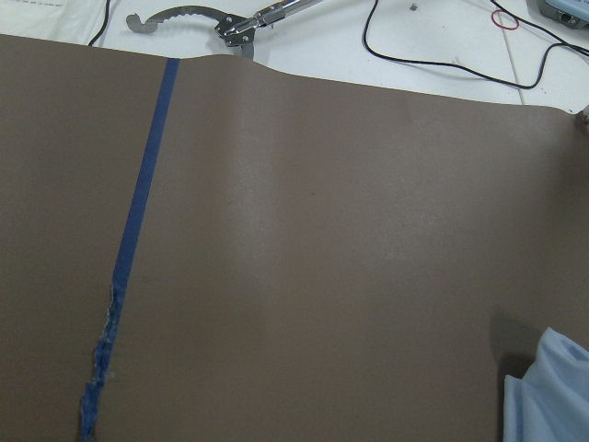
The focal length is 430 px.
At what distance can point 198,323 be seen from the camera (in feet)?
0.862

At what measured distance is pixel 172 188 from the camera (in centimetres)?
30.2

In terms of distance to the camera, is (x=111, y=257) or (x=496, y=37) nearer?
(x=111, y=257)

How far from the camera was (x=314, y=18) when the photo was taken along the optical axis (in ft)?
1.852

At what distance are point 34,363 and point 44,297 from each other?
0.125ft

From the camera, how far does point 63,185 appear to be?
0.291 m

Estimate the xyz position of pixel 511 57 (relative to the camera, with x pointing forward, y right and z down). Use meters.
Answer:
(0.588, 0.298, -0.228)

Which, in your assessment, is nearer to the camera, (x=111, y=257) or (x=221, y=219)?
(x=111, y=257)

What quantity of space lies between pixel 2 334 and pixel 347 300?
8.13 inches

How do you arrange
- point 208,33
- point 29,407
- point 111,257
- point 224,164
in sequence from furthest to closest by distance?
1. point 208,33
2. point 224,164
3. point 111,257
4. point 29,407

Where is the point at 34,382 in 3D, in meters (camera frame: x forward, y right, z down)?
(0.236, -0.144, 0.088)

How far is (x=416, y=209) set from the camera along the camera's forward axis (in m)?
0.323

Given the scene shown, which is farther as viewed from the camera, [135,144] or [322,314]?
[135,144]

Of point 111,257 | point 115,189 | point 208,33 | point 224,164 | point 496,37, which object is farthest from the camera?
point 496,37

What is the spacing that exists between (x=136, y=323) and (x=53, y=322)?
0.047 metres

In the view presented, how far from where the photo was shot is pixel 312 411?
249mm

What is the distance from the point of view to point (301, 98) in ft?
1.168

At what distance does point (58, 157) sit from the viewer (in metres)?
0.301

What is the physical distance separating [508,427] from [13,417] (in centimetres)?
28.3

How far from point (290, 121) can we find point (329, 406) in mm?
212

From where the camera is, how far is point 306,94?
35.9 cm

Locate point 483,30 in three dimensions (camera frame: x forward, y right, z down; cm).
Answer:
(60.5, 26.7, -27.3)

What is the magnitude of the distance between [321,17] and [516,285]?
1.414 ft
